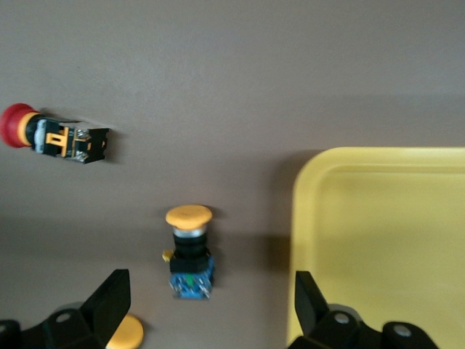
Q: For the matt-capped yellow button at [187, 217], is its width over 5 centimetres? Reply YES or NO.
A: NO
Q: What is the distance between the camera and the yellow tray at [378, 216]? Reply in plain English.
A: The yellow tray at [378, 216] sits about 24.8 centimetres away.
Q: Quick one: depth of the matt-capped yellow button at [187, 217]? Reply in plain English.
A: Its depth is about 23.5 centimetres.
